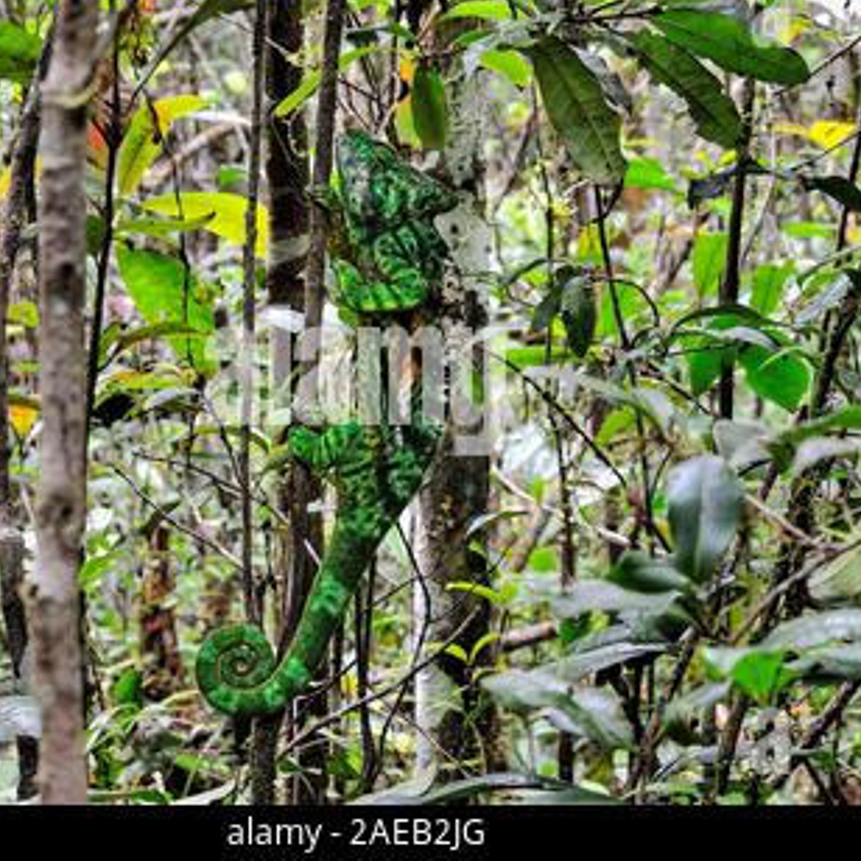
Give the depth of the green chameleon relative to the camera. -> Measured from the camera, the green chameleon is 124cm away.
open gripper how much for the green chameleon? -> The green chameleon is approximately 9cm in width.
